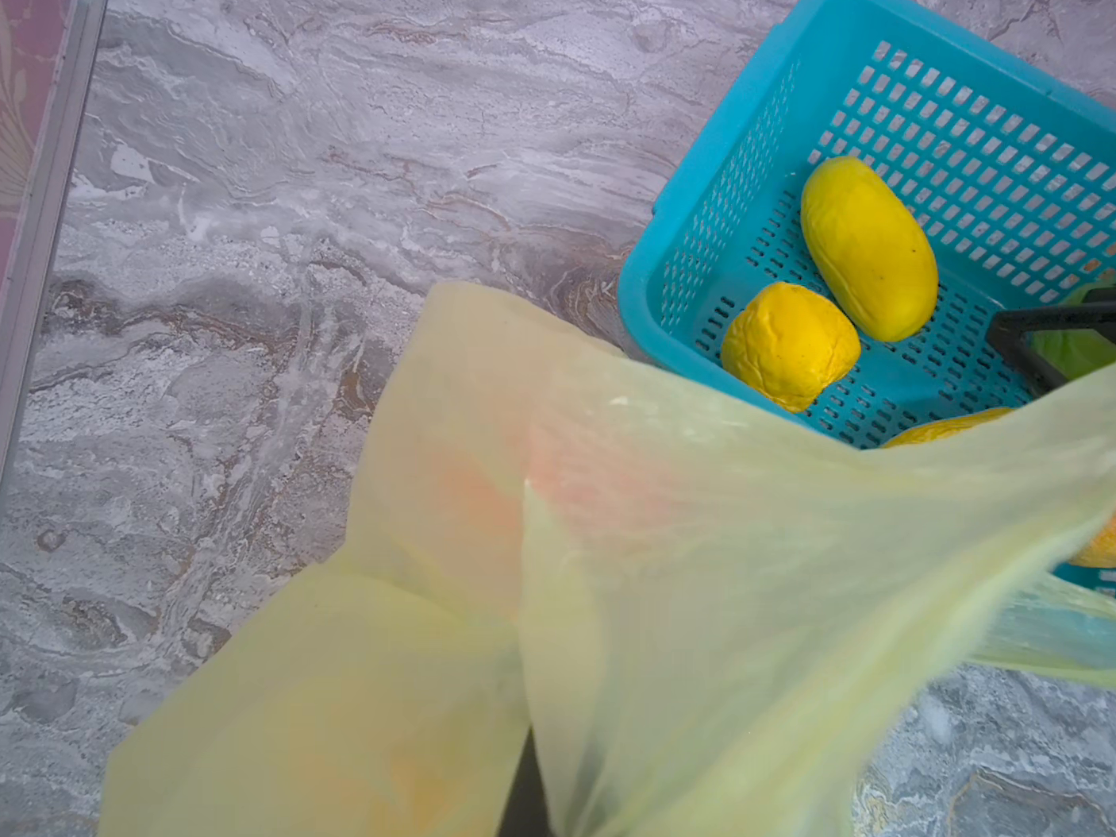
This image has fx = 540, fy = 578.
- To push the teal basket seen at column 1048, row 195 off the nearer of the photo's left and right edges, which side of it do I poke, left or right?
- left
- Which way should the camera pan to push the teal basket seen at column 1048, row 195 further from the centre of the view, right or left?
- left
